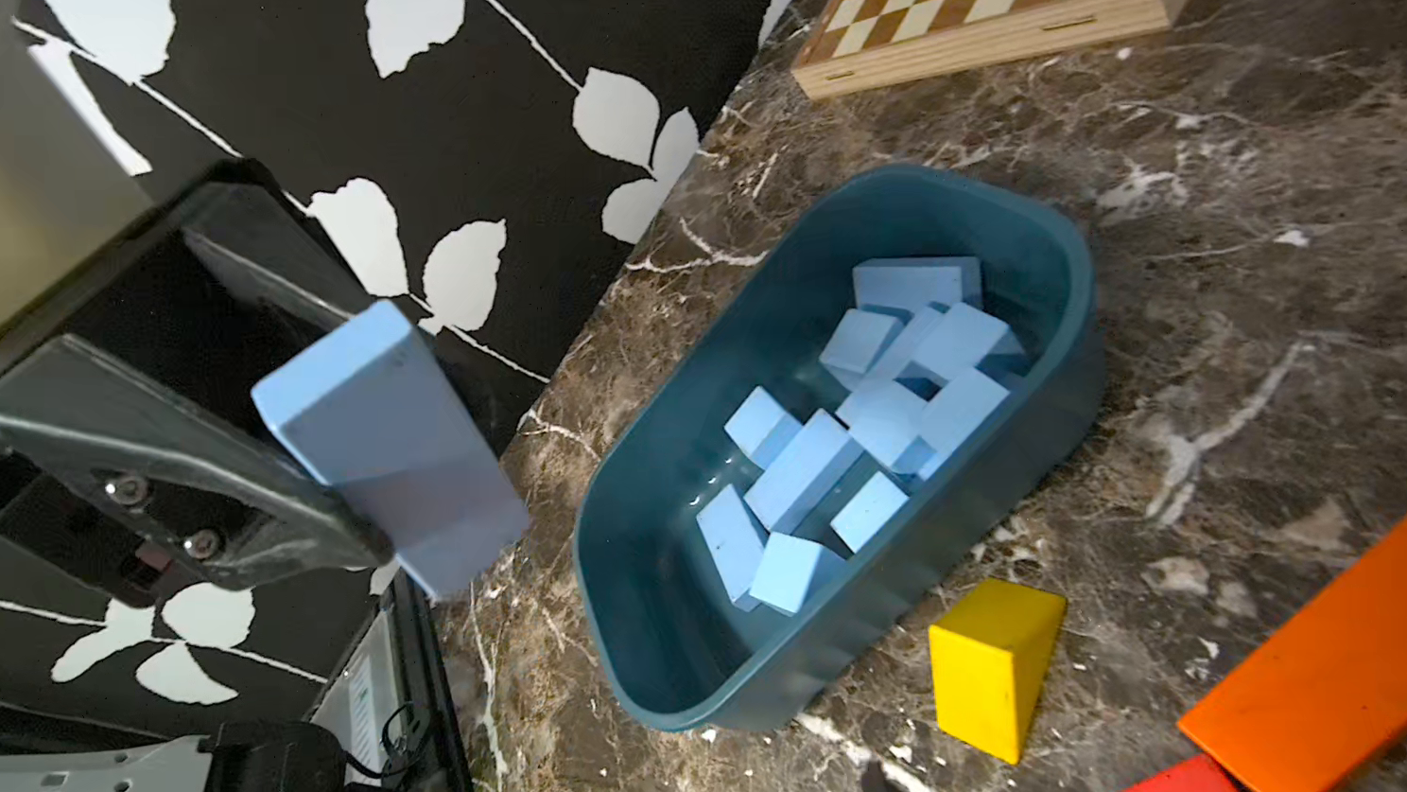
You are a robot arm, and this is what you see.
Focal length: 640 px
If someone subtracted the length of the long blue block @ [362, 409] from the length of the dark teal tray @ [703, 660] and got a positive number, did they make an error?
no

Suppose the long blue block @ [362, 409] exactly fills one box and the dark teal tray @ [703, 660] exactly fills another. Which box holds the dark teal tray @ [703, 660], the bigger box or the smaller box?
the bigger box

